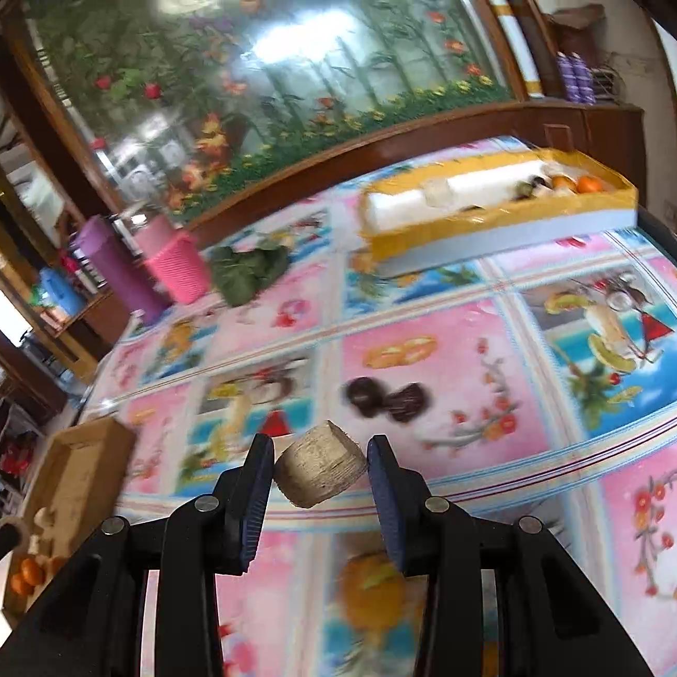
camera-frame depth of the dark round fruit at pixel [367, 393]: 7.6 inches
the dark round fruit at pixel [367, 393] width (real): 1.0 inches
